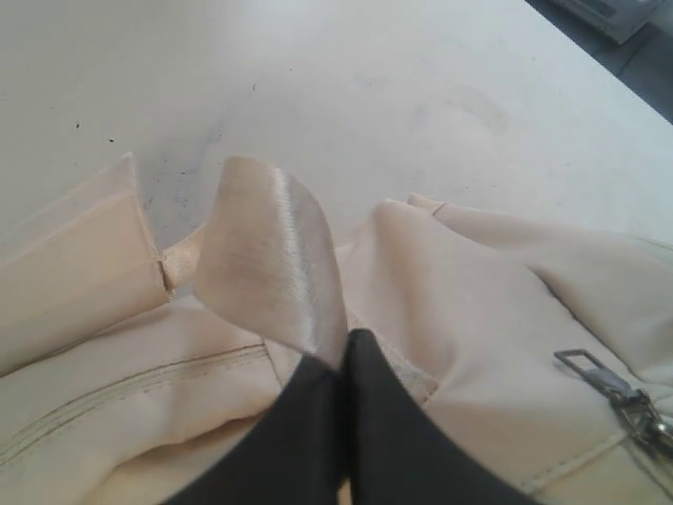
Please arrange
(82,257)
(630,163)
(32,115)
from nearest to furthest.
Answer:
(82,257) < (32,115) < (630,163)

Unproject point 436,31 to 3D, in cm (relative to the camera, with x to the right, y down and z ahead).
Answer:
(9.7, -18.8, 49.5)

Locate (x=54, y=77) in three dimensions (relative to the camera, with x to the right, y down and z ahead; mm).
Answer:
(-201, -109, 375)

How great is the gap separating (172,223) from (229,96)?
0.391ft

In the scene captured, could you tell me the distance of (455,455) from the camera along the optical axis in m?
0.070

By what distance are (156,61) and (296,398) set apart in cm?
37.8

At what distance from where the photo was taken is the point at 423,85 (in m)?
0.463

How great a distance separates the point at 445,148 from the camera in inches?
17.29

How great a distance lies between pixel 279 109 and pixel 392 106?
99 millimetres

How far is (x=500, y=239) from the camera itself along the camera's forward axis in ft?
1.214

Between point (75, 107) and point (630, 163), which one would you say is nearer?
point (75, 107)

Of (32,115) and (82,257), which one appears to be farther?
(32,115)

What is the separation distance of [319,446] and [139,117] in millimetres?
356

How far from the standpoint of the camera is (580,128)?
48.5cm

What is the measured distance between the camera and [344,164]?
40.9cm

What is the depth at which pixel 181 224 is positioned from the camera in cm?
35.3

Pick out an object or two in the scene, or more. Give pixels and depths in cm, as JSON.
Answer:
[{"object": "dark strip", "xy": [646, 73], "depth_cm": 162.7}]

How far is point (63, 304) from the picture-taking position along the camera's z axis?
0.269 meters
